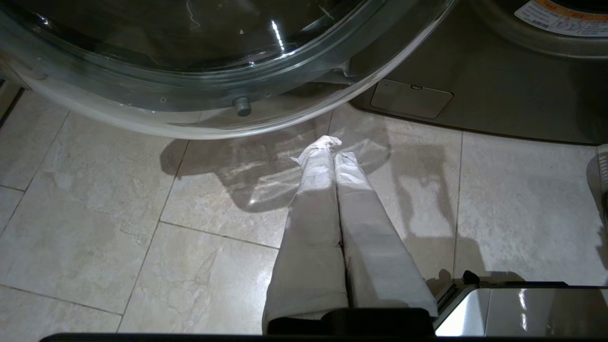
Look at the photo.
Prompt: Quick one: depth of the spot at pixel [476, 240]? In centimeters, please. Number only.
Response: 71.7

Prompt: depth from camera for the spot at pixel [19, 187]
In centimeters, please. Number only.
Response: 77.3

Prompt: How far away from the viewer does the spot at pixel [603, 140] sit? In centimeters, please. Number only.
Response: 74.8

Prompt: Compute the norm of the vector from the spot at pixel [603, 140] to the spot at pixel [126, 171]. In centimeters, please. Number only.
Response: 119.6

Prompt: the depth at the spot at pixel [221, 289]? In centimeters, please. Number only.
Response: 68.7

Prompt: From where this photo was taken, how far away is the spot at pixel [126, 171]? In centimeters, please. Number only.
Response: 78.8

